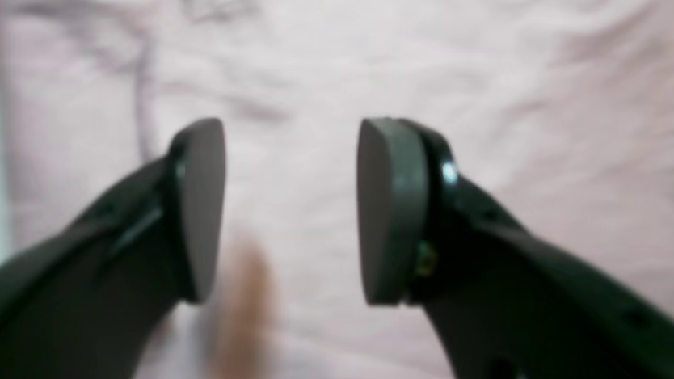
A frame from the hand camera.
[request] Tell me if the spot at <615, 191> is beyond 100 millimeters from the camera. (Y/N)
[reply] Y
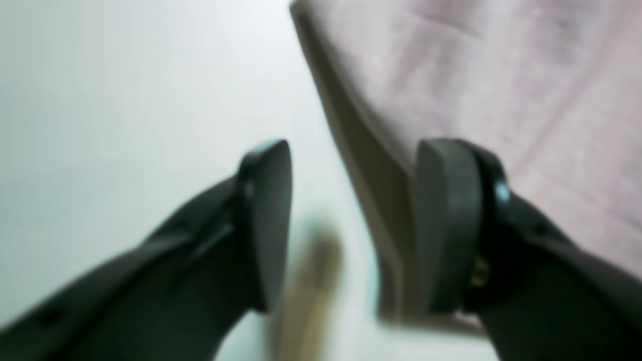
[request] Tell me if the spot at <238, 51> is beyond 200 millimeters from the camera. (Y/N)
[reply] N
